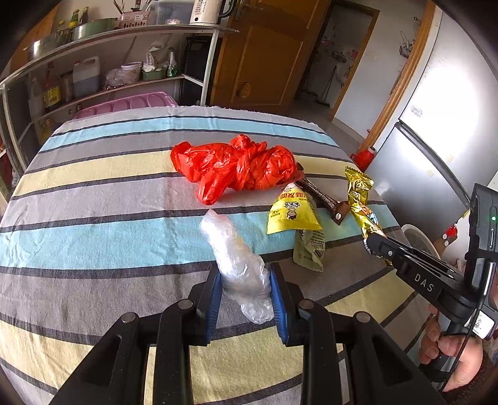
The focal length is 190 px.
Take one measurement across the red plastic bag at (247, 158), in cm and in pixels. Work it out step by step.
Physical size ≈ 10.0 cm
Opposite edges: (185, 176), (285, 148)
Apparent size = √((285 - 185)² + (176 - 148)²) = 104 px
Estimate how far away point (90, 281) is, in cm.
10.4
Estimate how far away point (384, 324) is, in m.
0.135
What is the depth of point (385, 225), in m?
0.232
